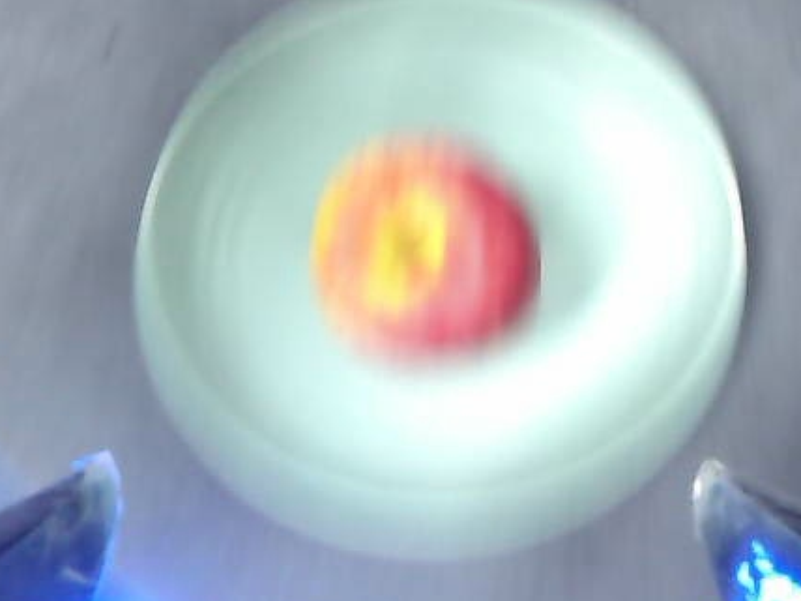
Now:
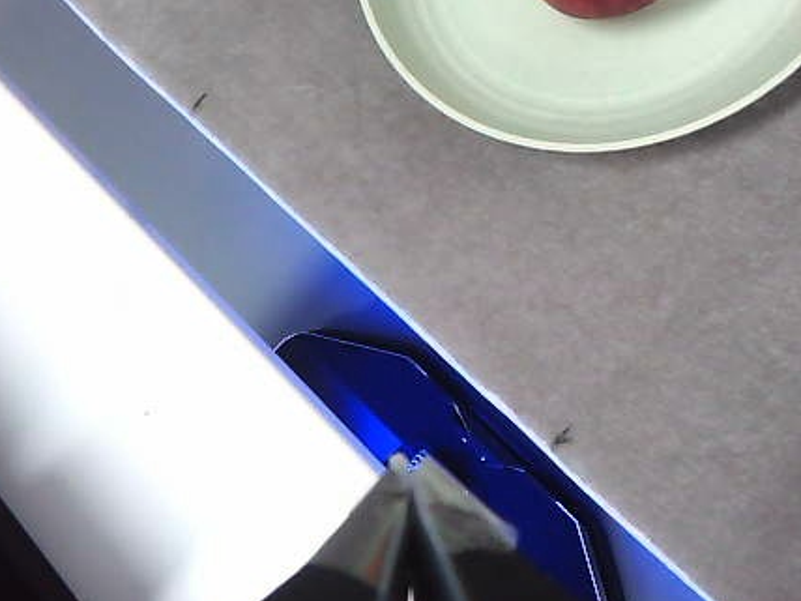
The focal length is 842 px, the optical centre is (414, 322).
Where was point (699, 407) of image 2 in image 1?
out of view
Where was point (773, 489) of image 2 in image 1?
out of view
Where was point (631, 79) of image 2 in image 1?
[466, 407]
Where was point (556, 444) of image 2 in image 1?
out of view
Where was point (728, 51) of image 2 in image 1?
[571, 383]
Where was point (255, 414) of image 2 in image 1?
out of view
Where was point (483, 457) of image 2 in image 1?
out of view
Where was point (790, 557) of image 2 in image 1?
out of view
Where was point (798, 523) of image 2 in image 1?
out of view
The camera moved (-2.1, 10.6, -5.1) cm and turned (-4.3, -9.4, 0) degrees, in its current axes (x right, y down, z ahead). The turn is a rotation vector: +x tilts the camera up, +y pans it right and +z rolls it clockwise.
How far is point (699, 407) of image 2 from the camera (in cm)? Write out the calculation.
Match in image 1: out of view, so can't triangulate
Estimated depth ≈ 31.2 cm
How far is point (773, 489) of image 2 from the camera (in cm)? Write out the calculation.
Match in image 1: out of view, so can't triangulate
Estimated depth ≈ 30.1 cm
